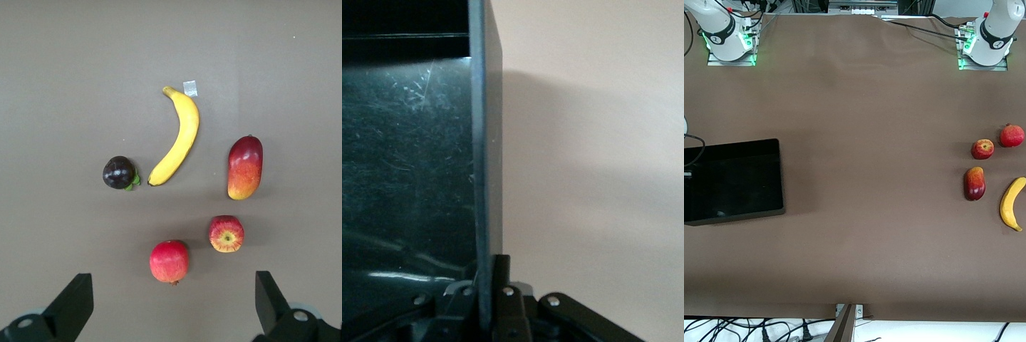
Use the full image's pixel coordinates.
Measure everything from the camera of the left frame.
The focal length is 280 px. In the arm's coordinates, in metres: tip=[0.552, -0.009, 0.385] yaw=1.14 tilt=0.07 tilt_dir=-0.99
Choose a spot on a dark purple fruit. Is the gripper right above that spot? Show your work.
Dark purple fruit: at (118, 173)
Going straight down, the gripper lands at: (195, 175)
Error right in the image ≈ -0.139 m
Error up in the image ≈ 0.014 m
Image right, in the arm's axes = (cos(yaw), sin(yaw)) = (cos(1.14), sin(1.14)) = (0.418, 0.909)
Image up, in the arm's axes = (-sin(yaw), cos(yaw)) = (-0.909, 0.418)
Move = error right × image right + error up × image up = -0.139 × (0.418, 0.909) + 0.014 × (-0.909, 0.418) = (-0.071, -0.120) m
Target = tip + move = (0.552, -0.009) + (-0.071, -0.120) = (0.481, -0.129) m
Length of the move = √((-0.071)² + (-0.120)²) = 0.139 m
Lined up (within 0.02 m)? 0.139 ≥ 0.02, so no
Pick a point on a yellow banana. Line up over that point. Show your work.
Yellow banana: at (178, 137)
Going straight down, the gripper lands at: (195, 175)
Error right in the image ≈ -0.029 m
Error up in the image ≈ 0.076 m
Image right, in the arm's axes = (cos(yaw), sin(yaw)) = (cos(1.14), sin(1.14)) = (0.418, 0.909)
Image up, in the arm's axes = (-sin(yaw), cos(yaw)) = (-0.909, 0.418)
Move = error right × image right + error up × image up = -0.029 × (0.418, 0.909) + 0.076 × (-0.909, 0.418) = (-0.081, 0.005) m
Target = tip + move = (0.552, -0.009) + (-0.081, 0.005) = (0.471, -0.004) m
Length of the move = √((-0.081)² + 0.005²) = 0.081 m
Already lined up (within 0.02 m)? 0.081 ≥ 0.02, so no
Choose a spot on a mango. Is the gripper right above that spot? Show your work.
Mango: at (246, 167)
Going straight down, the gripper lands at: (195, 175)
Error right in the image ≈ 0.092 m
Error up in the image ≈ 0.020 m
Image right, in the arm's axes = (cos(yaw), sin(yaw)) = (cos(1.14), sin(1.14)) = (0.418, 0.909)
Image up, in the arm's axes = (-sin(yaw), cos(yaw)) = (-0.909, 0.418)
Move = error right × image right + error up × image up = 0.092 × (0.418, 0.909) + 0.020 × (-0.909, 0.418) = (0.020, 0.092) m
Target = tip + move = (0.552, -0.009) + (0.020, 0.092) = (0.572, 0.083) m
Length of the move = √(0.020² + 0.092²) = 0.094 m
Lined up (within 0.02 m)? 0.094 ≥ 0.02, so no
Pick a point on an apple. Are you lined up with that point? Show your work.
Apple: at (227, 233)
Going straight down, the gripper lands at: (195, 175)
Error right in the image ≈ 0.058 m
Error up in the image ≈ -0.101 m
Image right, in the arm's axes = (cos(yaw), sin(yaw)) = (cos(1.14), sin(1.14)) = (0.418, 0.909)
Image up, in the arm's axes = (-sin(yaw), cos(yaw)) = (-0.909, 0.418)
Move = error right × image right + error up × image up = 0.058 × (0.418, 0.909) + (-0.101) × (-0.909, 0.418) = (0.116, 0.011) m
Target = tip + move = (0.552, -0.009) + (0.116, 0.011) = (0.668, 0.002) m
Length of the move = √(0.116² + 0.011²) = 0.117 m
Lined up (within 0.02 m)? 0.117 ≥ 0.02, so no
